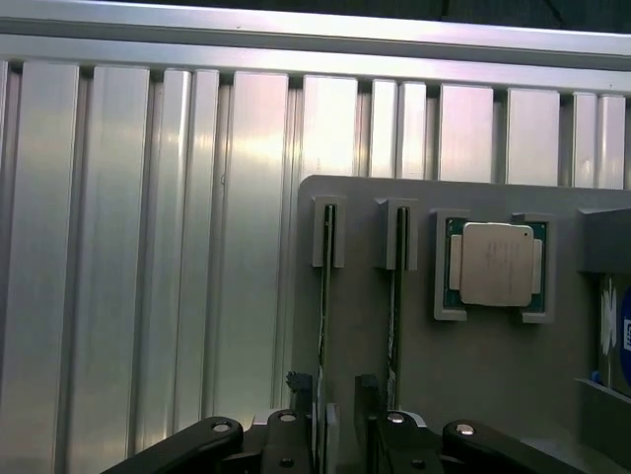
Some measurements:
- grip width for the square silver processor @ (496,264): 3.8 cm
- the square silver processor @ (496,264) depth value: 20.0 cm
